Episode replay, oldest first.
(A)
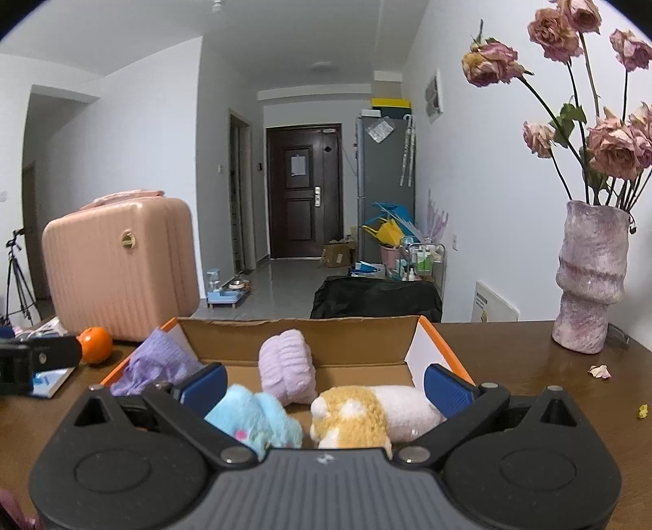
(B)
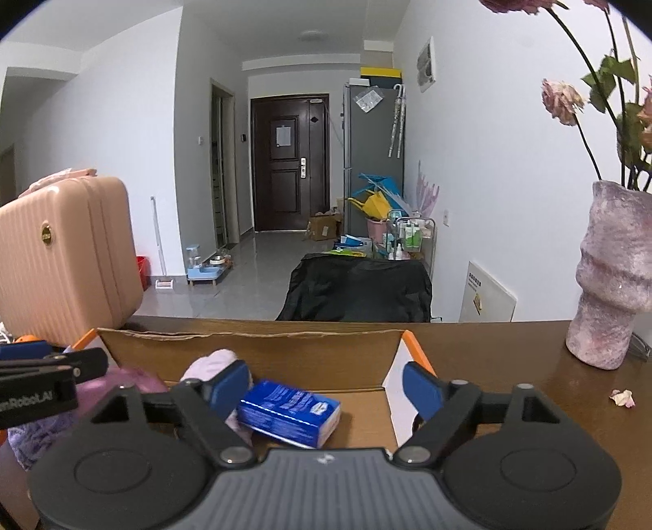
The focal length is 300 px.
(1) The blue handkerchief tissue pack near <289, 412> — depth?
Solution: Roughly 22.2cm.
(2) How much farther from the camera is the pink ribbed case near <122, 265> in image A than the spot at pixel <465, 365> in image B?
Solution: 5.8cm.
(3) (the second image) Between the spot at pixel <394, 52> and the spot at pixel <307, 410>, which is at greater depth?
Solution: The spot at pixel <394, 52>.
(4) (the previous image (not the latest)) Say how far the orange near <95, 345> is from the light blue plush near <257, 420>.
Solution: Roughly 33.2cm.
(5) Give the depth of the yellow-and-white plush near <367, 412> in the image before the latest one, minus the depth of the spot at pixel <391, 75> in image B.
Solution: -205.1cm.
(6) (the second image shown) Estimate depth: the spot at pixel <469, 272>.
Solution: Roughly 123.4cm.
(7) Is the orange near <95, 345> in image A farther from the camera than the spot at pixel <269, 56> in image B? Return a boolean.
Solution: False
